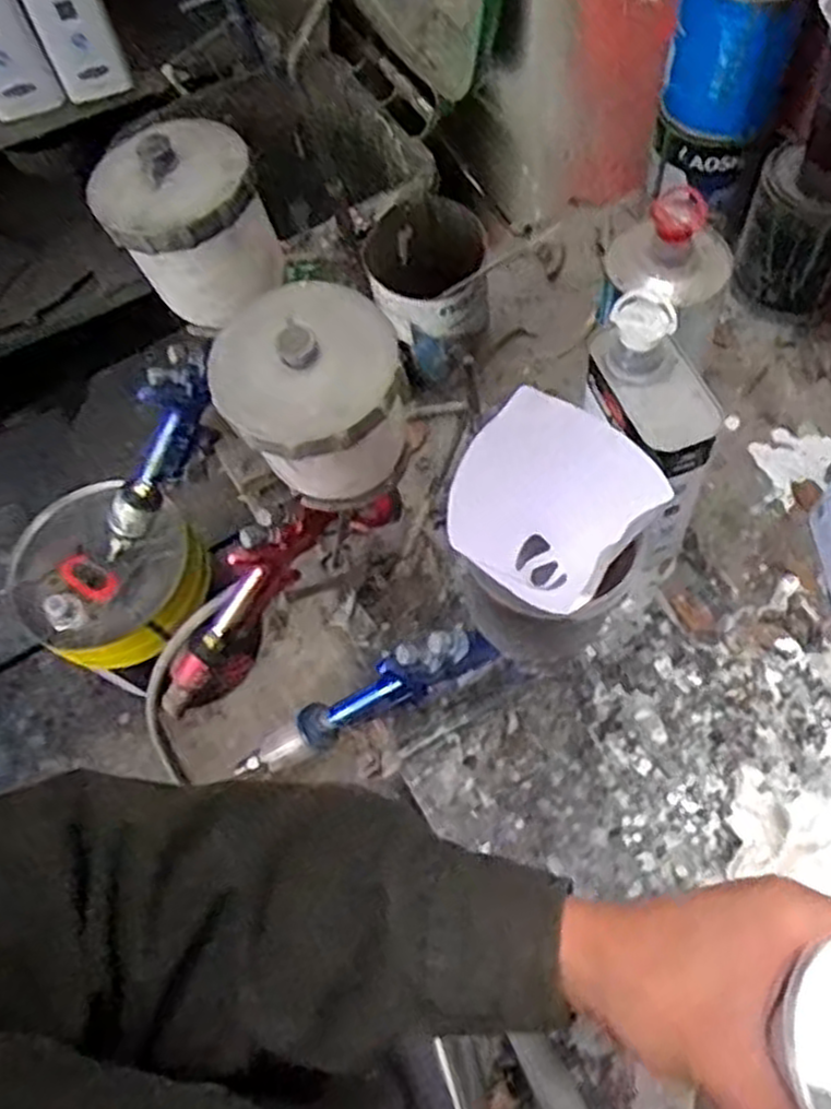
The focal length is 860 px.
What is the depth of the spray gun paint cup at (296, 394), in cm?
50.4
